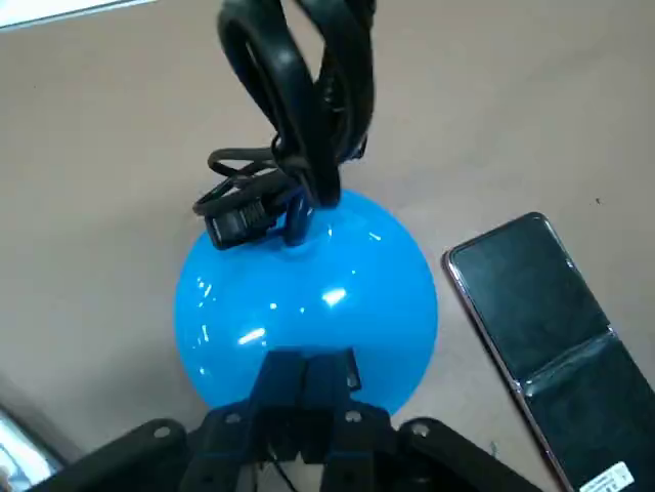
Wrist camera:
In this photo, does the spot at 510,16 lie less than 5 inches from the point the shot was taken from?
Options: No | Yes

No

In this photo, does the spot at 81,47 lie less than 6 inches from the point the shot was taken from?
Options: Yes | No

No

In this photo, does the spot at 241,234 lie less than 4 inches from the point the shot was taken from?
Options: Yes | No

No

In this photo, does the spot at 381,163 lie less than 20 inches from the point the shot was taken from?
Options: Yes | No

Yes

In this photo, does the spot at 504,106 lie less than 19 inches from the point the shot was taken from?
Options: Yes | No

Yes

In this photo, does the spot at 416,276 lie less than 15 inches from the point the shot was taken from?
Options: No | Yes

Yes

